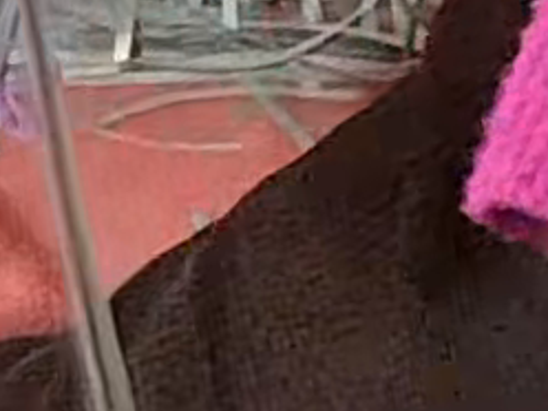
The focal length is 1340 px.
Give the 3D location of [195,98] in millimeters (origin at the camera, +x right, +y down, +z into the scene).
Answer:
(-48, -65, 813)

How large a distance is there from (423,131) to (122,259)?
1.352ft

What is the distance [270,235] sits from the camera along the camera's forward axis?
1.341 ft

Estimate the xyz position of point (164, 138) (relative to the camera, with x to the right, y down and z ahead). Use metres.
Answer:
(-0.066, -0.041, 0.809)

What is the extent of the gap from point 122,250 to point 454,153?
41.6 cm

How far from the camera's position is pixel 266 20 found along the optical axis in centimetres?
81.8

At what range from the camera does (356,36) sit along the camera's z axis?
820 mm

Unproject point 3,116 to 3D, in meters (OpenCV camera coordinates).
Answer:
(-0.163, -0.054, 0.798)

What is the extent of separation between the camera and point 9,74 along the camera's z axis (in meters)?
0.796

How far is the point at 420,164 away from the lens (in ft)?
1.328

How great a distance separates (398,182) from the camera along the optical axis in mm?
406

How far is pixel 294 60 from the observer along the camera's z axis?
2.684 feet

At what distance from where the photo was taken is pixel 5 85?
2.616ft

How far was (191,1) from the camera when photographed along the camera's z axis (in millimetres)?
815
